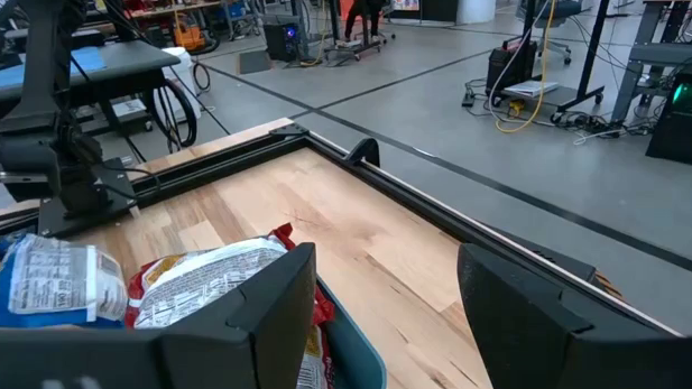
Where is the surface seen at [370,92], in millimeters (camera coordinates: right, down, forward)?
(265, -1082, 3902)

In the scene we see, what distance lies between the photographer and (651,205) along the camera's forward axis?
1.90 metres

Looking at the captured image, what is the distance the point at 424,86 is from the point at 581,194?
2.23 metres

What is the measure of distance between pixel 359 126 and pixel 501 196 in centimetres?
143.4

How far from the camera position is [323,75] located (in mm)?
4574

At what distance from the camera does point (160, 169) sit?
2.216 ft

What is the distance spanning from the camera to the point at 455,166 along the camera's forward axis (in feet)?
7.99

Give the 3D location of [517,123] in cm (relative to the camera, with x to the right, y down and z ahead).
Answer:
(138.4, -56.9, 291.8)

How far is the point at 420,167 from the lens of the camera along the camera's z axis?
8.092ft

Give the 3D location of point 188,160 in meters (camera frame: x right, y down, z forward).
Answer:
(-0.294, -0.063, 0.696)

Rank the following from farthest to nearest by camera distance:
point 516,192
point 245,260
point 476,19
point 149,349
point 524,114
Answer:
point 476,19 → point 524,114 → point 516,192 → point 245,260 → point 149,349

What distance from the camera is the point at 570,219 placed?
6.162 feet

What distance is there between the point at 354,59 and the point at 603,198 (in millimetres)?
3847

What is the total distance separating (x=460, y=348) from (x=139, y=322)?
259 mm

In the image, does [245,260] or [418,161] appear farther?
[418,161]

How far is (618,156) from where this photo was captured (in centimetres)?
235.5

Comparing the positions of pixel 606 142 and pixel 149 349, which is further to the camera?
pixel 606 142

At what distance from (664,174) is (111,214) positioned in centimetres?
276.6

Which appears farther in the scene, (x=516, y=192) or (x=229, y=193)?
(x=516, y=192)

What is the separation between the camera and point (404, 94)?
373.9 cm

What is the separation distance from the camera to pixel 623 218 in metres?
1.84

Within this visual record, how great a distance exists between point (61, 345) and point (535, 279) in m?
0.08

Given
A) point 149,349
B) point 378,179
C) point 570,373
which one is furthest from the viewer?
point 378,179
